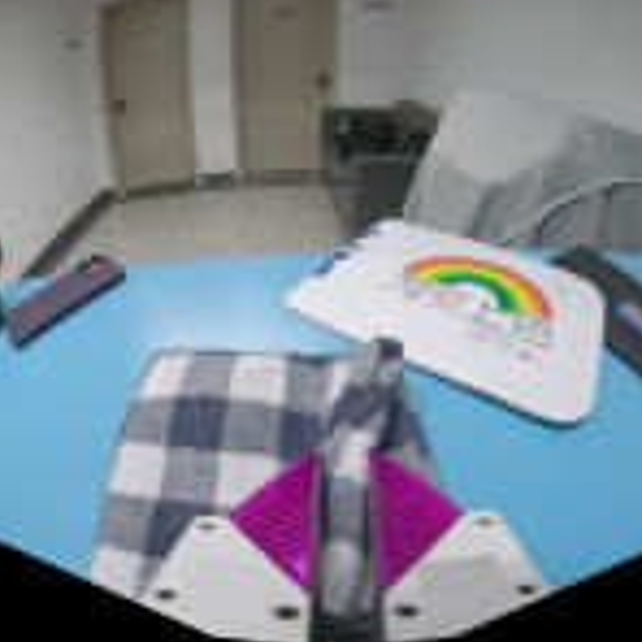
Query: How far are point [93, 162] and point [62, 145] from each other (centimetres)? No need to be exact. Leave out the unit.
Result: 60
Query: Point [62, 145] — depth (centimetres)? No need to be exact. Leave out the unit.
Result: 240
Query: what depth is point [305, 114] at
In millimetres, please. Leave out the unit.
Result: 3193
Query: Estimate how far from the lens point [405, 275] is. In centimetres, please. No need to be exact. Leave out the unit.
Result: 38
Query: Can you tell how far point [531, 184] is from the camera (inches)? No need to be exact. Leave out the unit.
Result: 24
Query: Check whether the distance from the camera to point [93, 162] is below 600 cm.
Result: Yes
